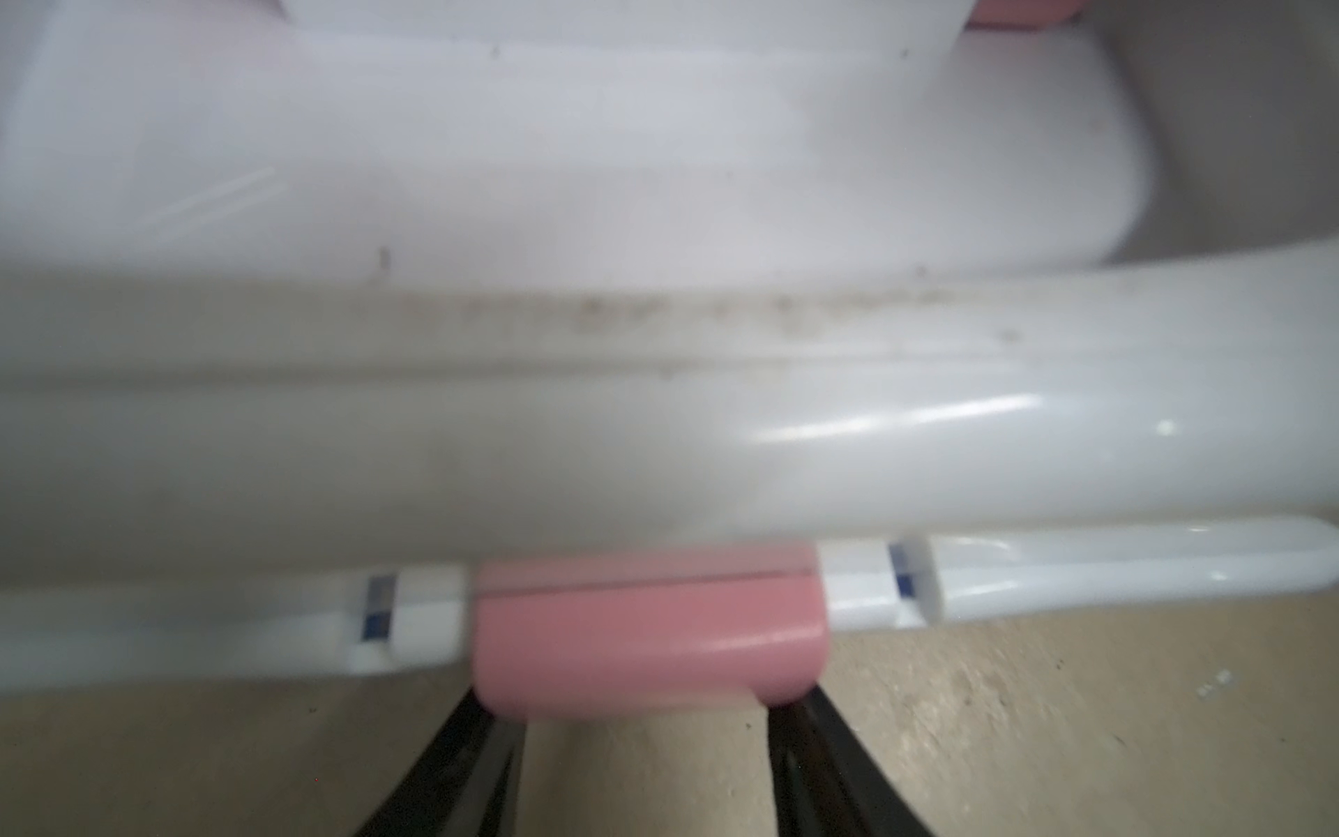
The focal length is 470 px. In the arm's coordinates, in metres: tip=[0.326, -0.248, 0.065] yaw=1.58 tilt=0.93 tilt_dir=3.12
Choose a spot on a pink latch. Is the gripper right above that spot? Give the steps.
Pink latch: pixel (648, 639)
Going straight down, the gripper lands at: (639, 675)
Error right in the picture ~ -0.001 m
Error up in the picture ~ 0.005 m
Picture right, in the arm's axes = (cos(yaw), sin(yaw)) = (cos(1.58), sin(1.58)) = (-0.009, 1.000)
Picture up, in the arm's axes = (-sin(yaw), cos(yaw)) = (-1.000, -0.009)
Move = error right * picture right + error up * picture up = -0.001 * (-0.009, 1.000) + 0.005 * (-1.000, -0.009) = (-0.005, -0.001) m
Goal = tip + move = (0.326, -0.248) + (-0.005, -0.001) = (0.321, -0.249) m
Length of the move = sqrt((-0.005)**2 + (-0.001)**2) = 0.005 m
Lined up (within 0.02 m)? 0.005 < 0.02, so yes
